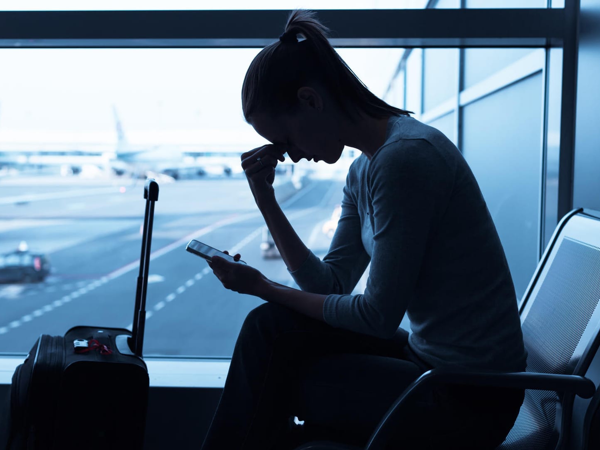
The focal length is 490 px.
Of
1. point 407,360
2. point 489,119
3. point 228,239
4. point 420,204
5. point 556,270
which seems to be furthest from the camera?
point 228,239

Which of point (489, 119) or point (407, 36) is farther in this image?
point (489, 119)

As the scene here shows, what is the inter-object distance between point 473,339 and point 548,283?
0.46m

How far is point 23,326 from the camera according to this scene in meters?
2.66

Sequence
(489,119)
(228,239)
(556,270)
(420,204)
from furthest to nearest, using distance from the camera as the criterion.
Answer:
(228,239) > (489,119) > (556,270) > (420,204)

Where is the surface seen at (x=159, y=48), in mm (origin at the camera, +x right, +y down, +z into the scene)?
(-480, -606, 1687)

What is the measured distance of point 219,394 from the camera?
1.65 metres

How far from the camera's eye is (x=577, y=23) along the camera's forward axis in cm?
152

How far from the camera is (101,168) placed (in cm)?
270

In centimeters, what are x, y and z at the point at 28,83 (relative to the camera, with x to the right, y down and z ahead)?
(-105, -55, 192)

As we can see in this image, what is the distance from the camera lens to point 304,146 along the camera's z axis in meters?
1.02

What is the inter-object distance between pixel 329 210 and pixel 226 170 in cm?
52

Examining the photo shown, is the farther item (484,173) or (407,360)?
(484,173)

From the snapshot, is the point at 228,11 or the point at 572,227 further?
the point at 228,11

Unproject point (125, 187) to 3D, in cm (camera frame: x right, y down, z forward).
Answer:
(-110, -23, 309)

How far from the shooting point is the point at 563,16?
1.53 metres

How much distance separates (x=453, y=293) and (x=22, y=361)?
67.9 inches

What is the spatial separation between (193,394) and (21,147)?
1.63m

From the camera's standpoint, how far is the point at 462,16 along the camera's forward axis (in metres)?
1.54

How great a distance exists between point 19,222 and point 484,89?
170 inches

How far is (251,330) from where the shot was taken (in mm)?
940

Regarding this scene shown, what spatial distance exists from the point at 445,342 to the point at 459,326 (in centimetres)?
4

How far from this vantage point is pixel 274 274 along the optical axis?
2087 mm
